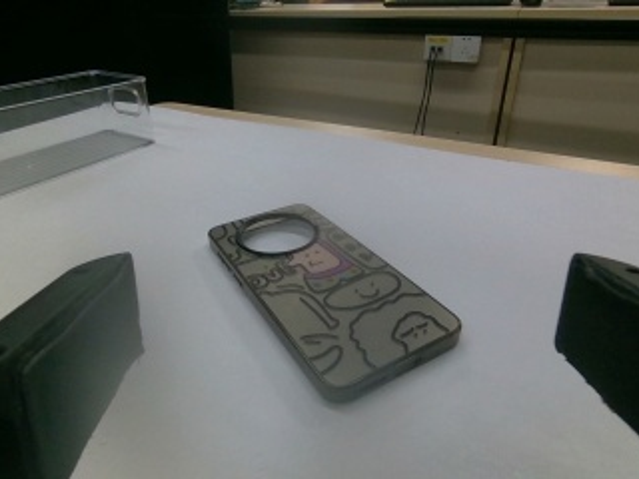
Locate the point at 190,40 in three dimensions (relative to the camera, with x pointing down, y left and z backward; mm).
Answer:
(-603, 391, -1301)

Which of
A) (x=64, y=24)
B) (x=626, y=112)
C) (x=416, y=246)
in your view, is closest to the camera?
(x=416, y=246)

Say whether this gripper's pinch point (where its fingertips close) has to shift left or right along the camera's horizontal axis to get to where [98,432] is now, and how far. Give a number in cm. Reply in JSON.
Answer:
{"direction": "left", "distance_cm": 9.6}

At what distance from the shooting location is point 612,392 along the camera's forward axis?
76mm

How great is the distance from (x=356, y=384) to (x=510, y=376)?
0.071m

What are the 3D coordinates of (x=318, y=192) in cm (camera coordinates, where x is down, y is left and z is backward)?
(-4.0, 0.1, -37.4)

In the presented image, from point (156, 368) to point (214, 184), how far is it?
0.220 meters

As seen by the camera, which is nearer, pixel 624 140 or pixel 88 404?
pixel 88 404

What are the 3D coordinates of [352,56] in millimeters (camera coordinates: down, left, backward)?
(-660, -118, -1567)

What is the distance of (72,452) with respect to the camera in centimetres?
6.4

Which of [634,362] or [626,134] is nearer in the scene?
[634,362]

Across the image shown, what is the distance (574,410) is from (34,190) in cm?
43.7

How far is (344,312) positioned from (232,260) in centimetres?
8.2

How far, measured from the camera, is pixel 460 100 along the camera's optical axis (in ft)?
4.884

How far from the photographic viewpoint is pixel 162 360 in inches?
8.17

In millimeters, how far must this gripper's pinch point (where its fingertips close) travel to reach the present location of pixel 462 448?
103

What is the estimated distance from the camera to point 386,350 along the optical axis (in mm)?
199

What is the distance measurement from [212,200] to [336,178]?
0.113 metres

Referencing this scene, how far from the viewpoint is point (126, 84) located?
445 millimetres

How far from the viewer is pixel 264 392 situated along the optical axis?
19.0 centimetres

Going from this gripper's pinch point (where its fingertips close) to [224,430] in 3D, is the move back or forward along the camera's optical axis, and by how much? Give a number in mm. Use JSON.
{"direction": "forward", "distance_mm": 62}

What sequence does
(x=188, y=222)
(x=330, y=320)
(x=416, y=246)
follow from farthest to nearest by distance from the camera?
(x=188, y=222), (x=416, y=246), (x=330, y=320)

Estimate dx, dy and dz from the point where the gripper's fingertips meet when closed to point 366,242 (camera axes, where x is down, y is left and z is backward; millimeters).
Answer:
(-4, -26, -187)

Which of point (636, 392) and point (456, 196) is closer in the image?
point (636, 392)

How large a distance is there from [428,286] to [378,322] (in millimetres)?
54

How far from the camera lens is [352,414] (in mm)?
181

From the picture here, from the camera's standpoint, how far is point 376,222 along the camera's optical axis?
1.064ft
